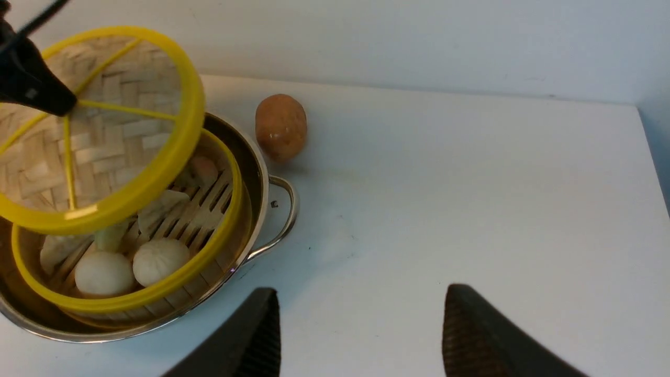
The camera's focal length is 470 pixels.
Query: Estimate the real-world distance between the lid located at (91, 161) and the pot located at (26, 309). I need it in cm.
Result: 14.6 cm
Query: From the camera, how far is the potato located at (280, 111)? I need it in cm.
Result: 54.8 cm
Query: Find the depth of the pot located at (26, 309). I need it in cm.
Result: 41.5 cm
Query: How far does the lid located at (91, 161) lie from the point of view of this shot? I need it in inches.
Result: 15.5 in
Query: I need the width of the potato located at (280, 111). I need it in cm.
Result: 5.9 cm
